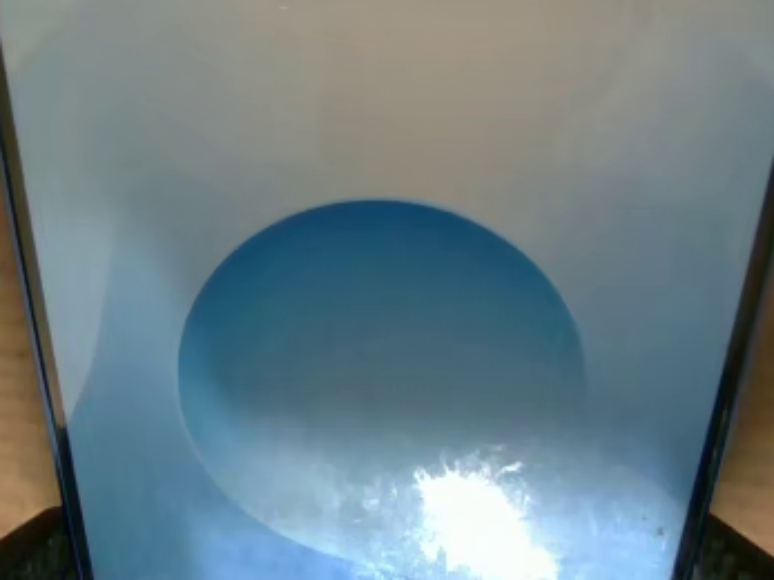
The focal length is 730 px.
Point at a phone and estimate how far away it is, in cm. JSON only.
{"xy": [398, 123], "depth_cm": 6.8}
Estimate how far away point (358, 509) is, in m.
0.085
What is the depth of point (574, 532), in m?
0.085
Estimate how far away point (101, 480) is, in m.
0.084
